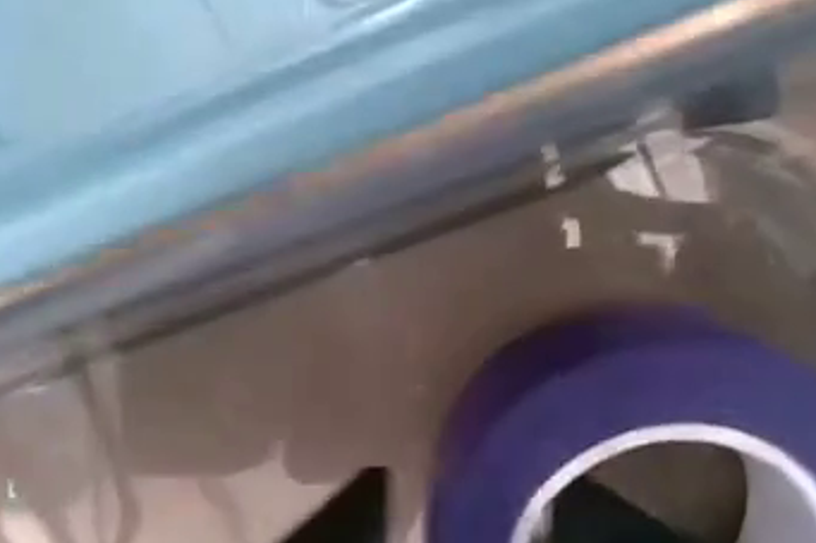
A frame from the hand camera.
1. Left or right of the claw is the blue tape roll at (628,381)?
right
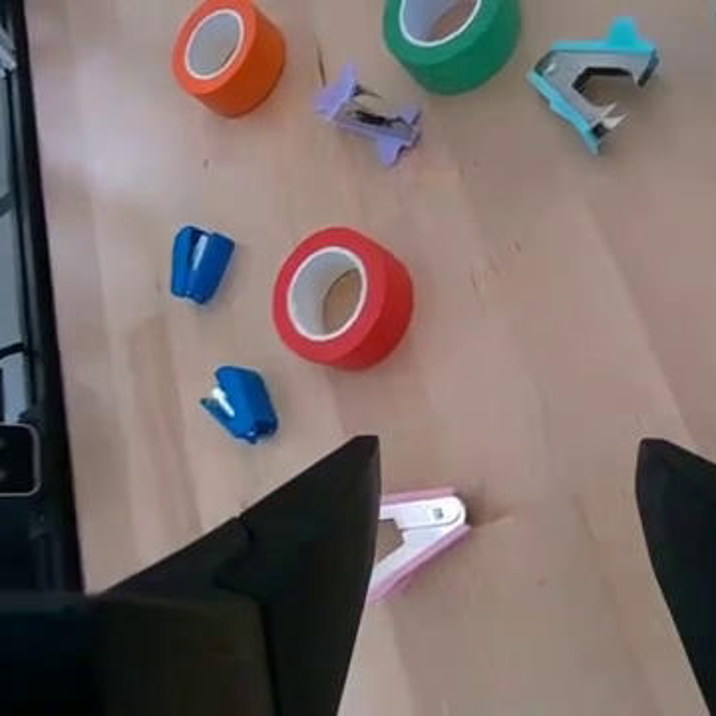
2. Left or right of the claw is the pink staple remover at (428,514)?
left
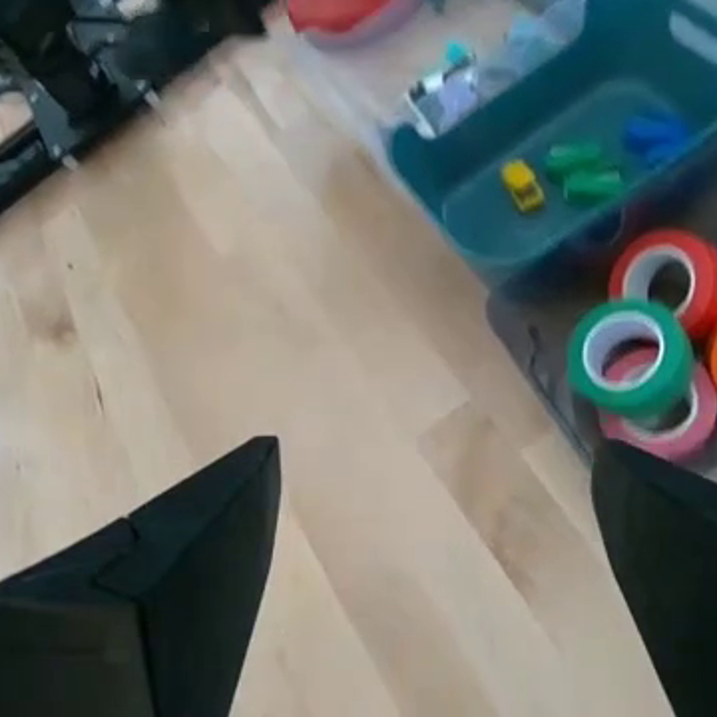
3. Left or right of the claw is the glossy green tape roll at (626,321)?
right
